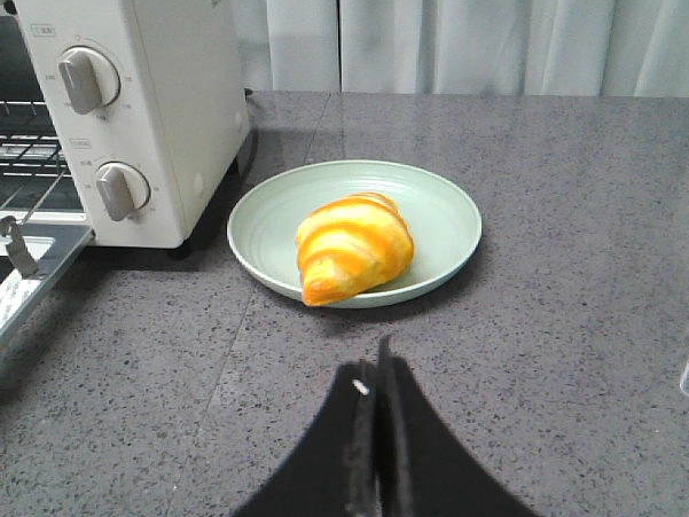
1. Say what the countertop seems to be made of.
speckled stone, like granite
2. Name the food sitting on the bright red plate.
the plate is pale green, not red; it holds a croissant
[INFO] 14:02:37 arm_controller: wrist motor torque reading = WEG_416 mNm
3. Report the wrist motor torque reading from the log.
WEG_416 mNm
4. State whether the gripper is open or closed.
closed
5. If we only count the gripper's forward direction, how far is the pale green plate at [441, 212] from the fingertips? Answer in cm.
Approx. 35.8 centimeters.
